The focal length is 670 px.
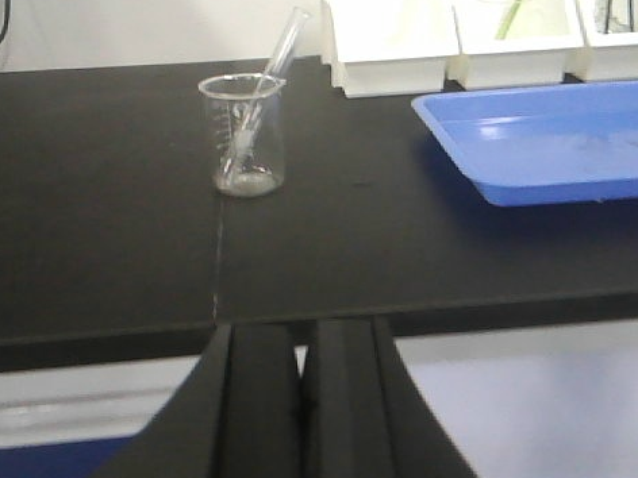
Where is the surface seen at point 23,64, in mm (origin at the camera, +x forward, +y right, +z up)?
(1067, -477, 283)

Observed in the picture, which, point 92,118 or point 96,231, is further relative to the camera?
point 92,118

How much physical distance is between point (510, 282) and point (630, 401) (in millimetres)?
664

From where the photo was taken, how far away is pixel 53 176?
665 millimetres

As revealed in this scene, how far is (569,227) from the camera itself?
1.758 feet

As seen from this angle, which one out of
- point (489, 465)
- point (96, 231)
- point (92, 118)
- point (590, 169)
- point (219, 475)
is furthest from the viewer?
point (489, 465)

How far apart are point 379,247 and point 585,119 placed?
14.62 inches

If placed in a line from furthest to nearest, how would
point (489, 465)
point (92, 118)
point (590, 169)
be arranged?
point (489, 465) → point (92, 118) → point (590, 169)

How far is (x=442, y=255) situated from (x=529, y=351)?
0.290 ft

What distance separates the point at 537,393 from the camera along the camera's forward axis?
0.98 meters

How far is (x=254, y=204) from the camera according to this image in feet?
1.94

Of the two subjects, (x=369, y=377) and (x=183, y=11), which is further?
(x=183, y=11)

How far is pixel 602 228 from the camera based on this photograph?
0.53m

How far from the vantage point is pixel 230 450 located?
0.09 m

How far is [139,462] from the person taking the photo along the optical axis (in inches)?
3.12

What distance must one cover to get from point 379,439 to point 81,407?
438 millimetres

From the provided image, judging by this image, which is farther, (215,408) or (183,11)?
(183,11)

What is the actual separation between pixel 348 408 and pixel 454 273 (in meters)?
0.40

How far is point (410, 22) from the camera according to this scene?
986 millimetres

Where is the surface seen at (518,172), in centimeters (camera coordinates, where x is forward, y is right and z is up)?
(63.7, 18.9, 6.3)

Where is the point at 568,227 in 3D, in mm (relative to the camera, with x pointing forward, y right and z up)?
(536, 197, 9)

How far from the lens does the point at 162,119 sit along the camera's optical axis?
818mm

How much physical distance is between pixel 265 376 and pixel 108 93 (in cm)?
90.2
